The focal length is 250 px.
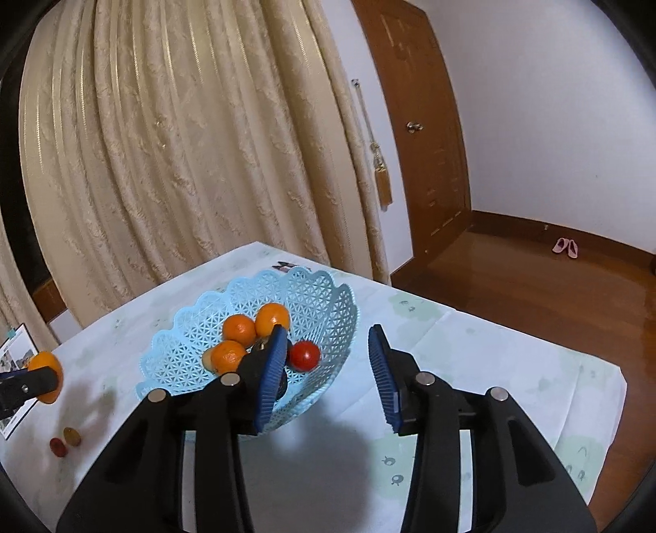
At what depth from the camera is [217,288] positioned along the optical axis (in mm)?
426

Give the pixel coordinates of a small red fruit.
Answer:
[58,447]

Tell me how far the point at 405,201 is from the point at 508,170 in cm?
117.4

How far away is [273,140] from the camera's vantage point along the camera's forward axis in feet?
2.51

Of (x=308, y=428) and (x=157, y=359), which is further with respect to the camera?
(x=157, y=359)

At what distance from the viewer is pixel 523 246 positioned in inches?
64.16

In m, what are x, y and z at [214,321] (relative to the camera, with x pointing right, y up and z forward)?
(-0.133, -0.064, 0.279)

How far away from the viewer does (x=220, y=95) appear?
62.3cm

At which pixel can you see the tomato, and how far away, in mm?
(304, 356), 204 mm

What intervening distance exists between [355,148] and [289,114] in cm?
27.9

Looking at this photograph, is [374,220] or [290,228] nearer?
[290,228]

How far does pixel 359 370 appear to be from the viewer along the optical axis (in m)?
0.20

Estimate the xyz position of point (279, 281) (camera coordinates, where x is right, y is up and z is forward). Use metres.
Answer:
(-0.054, -0.015, 0.292)

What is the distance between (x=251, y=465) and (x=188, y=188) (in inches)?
26.67

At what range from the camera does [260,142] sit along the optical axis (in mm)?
747

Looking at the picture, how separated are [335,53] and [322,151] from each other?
0.44 metres

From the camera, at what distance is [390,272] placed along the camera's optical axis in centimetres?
147.2

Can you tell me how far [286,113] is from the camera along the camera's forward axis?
744 millimetres

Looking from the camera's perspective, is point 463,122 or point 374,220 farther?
point 463,122
